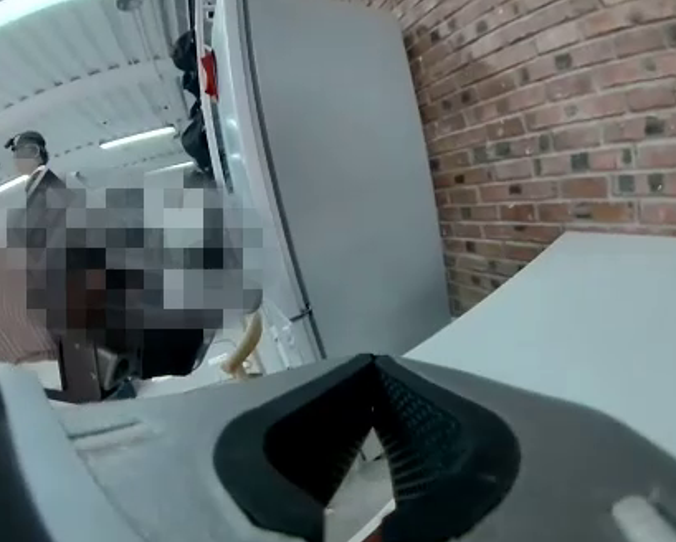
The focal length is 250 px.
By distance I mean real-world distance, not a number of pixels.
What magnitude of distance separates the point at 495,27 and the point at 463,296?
88.5 cm

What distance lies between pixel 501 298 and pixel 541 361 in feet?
0.47

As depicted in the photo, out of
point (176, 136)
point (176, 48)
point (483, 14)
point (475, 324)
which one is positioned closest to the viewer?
point (475, 324)

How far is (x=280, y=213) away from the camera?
0.56 m

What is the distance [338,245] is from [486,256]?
0.49 m

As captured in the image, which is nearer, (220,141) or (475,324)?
(475,324)

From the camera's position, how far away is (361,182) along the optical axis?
2.047 ft

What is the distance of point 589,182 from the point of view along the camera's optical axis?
0.37 metres

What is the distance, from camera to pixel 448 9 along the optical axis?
455 millimetres

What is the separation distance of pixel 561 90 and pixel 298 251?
728mm

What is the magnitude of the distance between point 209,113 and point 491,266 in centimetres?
122.1

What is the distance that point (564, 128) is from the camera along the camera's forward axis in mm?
371

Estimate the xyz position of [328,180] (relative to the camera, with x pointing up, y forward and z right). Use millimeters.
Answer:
(217, 584, -28)

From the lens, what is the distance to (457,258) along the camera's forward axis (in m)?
0.84

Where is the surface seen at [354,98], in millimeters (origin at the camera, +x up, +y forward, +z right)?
(456, 569, 33)

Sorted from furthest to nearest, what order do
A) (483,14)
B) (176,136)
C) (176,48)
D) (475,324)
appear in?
(176,136) > (176,48) > (483,14) > (475,324)

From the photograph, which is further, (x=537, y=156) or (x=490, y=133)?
(x=490, y=133)

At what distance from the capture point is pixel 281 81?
19.13 inches

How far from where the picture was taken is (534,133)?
0.44m

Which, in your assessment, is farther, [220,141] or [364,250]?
[220,141]

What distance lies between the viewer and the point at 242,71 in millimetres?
438

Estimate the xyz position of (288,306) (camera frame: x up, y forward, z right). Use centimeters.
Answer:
(-8.6, 61.0, -12.0)

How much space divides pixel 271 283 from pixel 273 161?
292mm
